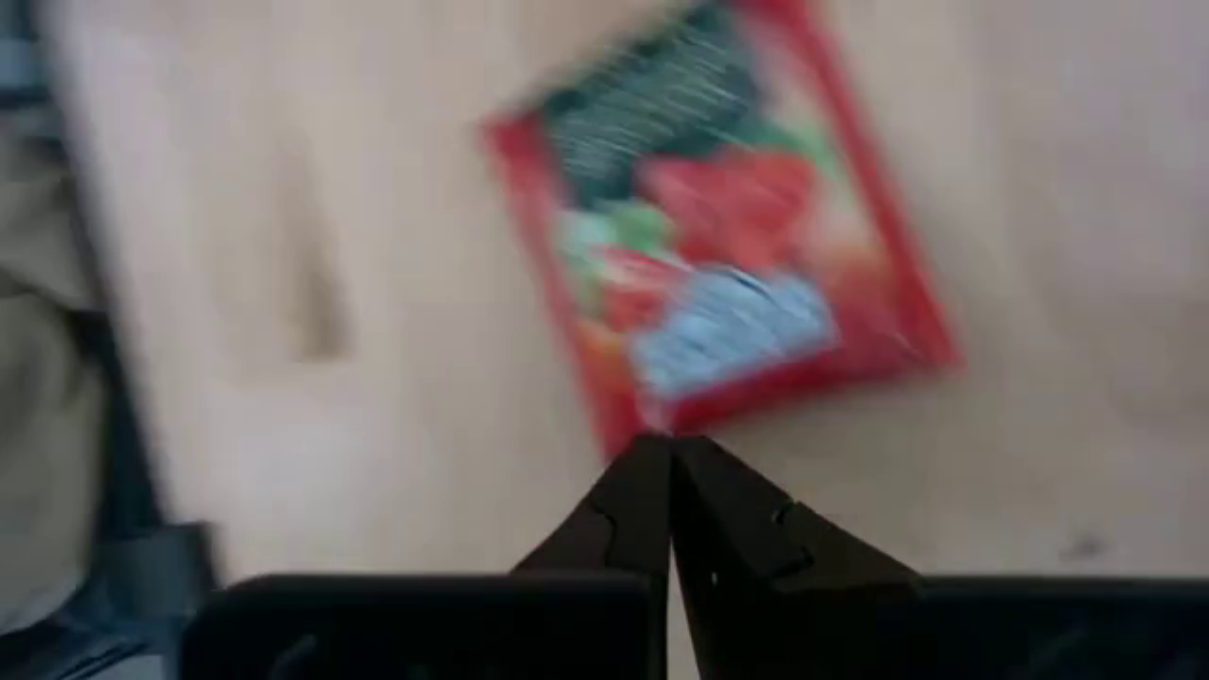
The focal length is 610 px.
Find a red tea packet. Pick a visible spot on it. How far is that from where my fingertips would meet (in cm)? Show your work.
Where the fingertips would meet: at (667, 447), depth ≈ 10.9 cm
Red tea packet: at (711, 220), depth ≈ 11.2 cm
Ahead = object depth - fingertip depth = 11.2 - 10.9 = 0.3 cm
Right of the fingertips ≈ 0.8 cm
Down from the fingertips ≈ -4.1 cm
Straight-line distance = sqrt(ahead^2 + right^2 + down^2) = sqrt(0.3^2 + 0.8^2 + (-4.1)^2) = 4.2 cm
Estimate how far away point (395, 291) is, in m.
0.149
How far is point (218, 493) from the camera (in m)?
0.187
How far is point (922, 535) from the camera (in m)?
0.104
